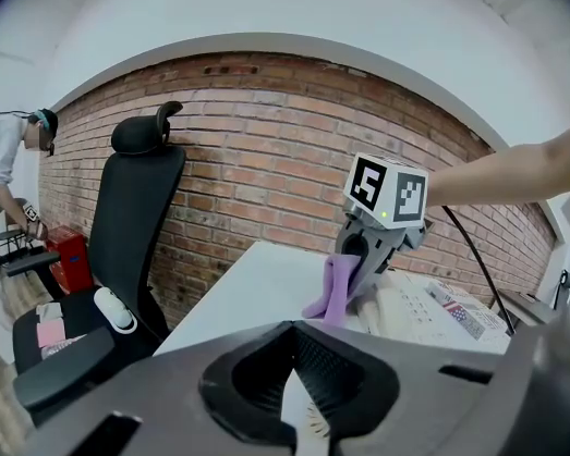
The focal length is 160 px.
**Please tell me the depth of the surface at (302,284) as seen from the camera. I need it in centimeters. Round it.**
About 35 centimeters from the camera.

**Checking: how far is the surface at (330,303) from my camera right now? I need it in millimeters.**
204 millimeters or so.

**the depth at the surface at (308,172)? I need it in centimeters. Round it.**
That's 54 centimeters.

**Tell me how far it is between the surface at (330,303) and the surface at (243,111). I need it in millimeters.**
Roughly 643 millimeters.

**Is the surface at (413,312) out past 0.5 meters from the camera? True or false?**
false

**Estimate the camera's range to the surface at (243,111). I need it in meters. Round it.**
I'd say 0.52 meters.

